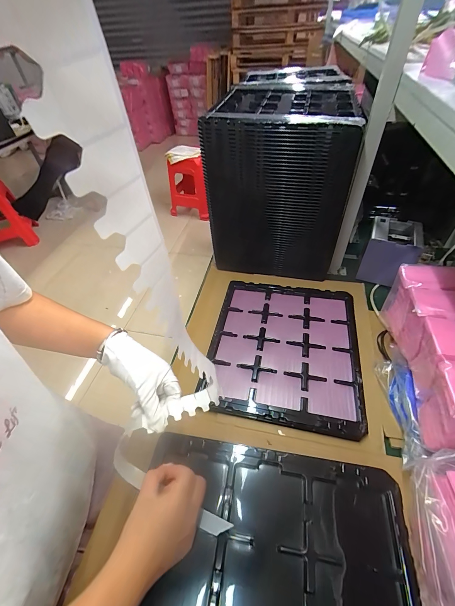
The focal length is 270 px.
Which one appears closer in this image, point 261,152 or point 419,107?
point 419,107

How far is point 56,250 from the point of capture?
2.323 meters

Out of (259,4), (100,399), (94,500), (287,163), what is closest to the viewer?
(94,500)

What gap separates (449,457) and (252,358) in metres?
0.365

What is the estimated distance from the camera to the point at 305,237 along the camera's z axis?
768mm

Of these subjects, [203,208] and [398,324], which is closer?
[398,324]

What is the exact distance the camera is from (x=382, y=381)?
1.823 ft

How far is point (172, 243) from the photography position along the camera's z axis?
2170 millimetres

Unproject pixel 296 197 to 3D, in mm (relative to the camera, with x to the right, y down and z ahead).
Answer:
(169, -261, 668)

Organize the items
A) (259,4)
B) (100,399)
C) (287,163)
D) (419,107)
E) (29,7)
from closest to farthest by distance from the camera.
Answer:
(29,7)
(419,107)
(100,399)
(287,163)
(259,4)

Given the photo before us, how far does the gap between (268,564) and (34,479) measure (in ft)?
0.950

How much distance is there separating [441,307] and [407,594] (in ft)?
1.219

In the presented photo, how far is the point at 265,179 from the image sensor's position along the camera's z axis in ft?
2.129

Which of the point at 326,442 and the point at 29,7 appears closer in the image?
the point at 29,7

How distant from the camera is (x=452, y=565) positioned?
30.1 centimetres

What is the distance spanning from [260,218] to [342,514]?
2.136ft

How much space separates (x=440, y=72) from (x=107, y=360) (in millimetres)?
648

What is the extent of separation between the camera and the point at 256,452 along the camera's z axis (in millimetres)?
394

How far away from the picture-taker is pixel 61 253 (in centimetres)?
232.2

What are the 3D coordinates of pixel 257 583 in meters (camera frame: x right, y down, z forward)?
(0.036, 0.333, 0.321)

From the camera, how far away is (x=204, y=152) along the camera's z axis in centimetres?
64.3

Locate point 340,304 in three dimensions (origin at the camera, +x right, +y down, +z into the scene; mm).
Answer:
(292, 4, 703)

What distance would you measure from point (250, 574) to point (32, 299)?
18.01 inches
